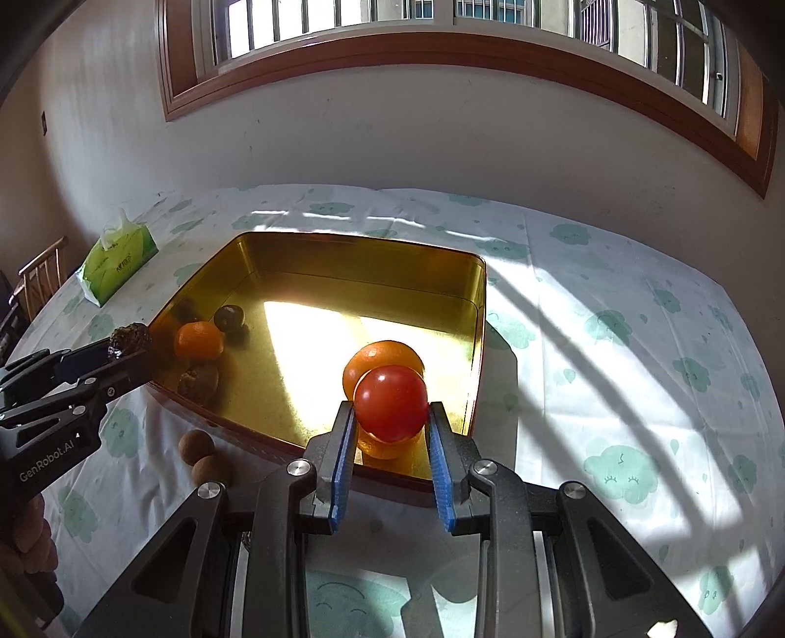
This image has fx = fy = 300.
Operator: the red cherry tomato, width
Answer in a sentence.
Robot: The span of the red cherry tomato from edge to edge is 0.027 m.
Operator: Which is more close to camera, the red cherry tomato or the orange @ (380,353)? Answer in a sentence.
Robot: Between the red cherry tomato and the orange @ (380,353), the one more in the foreground is the red cherry tomato.
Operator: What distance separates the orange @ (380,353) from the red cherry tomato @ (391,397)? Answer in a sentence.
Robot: The estimated distance from the red cherry tomato @ (391,397) to the orange @ (380,353) is 0.042 m.
